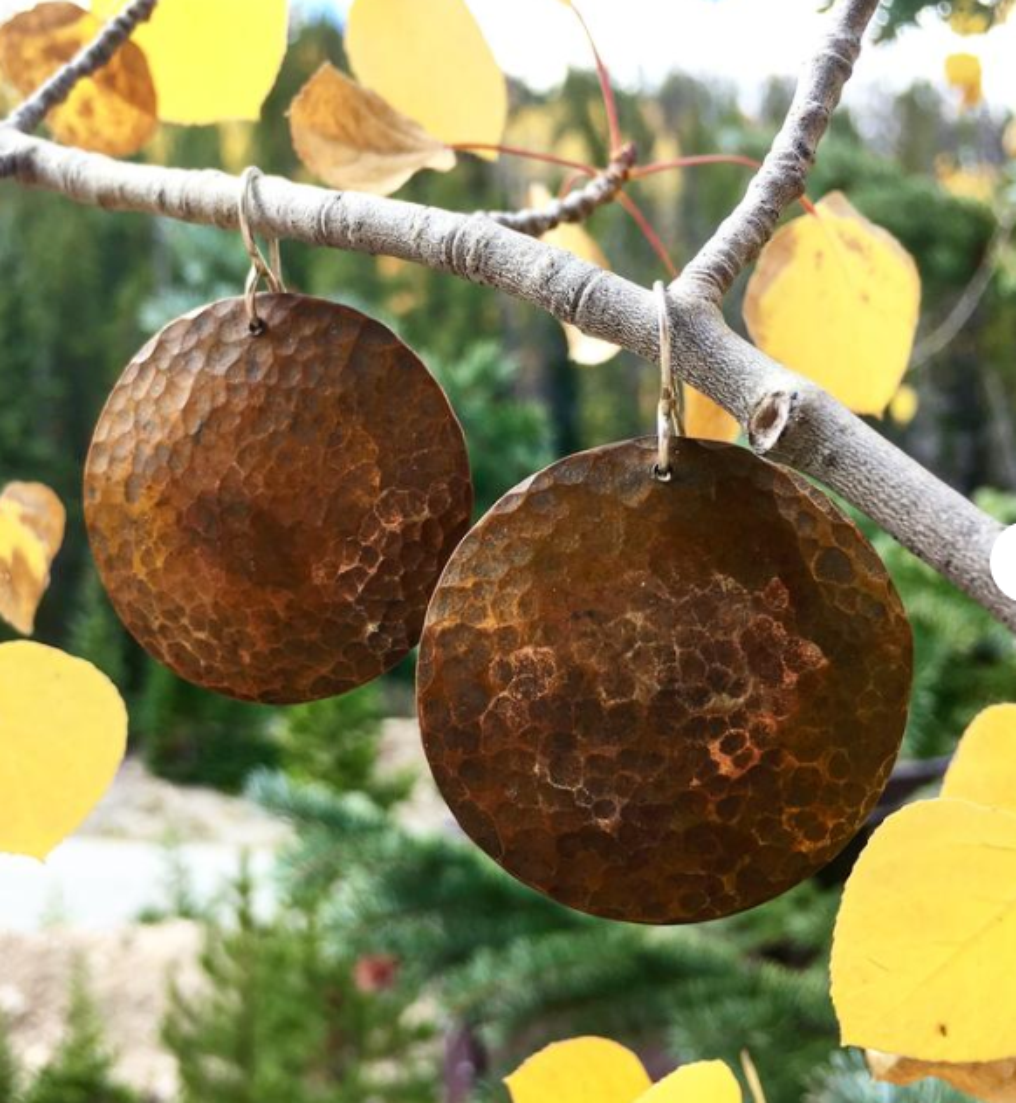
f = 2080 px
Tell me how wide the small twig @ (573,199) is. approx. 0.004m
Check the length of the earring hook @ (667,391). approx. 0.019m
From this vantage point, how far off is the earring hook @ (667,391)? approx. 0.197m
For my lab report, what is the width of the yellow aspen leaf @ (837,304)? approx. 0.023m
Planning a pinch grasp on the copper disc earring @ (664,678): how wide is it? approx. 0.047m
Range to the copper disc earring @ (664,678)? approx. 0.198m
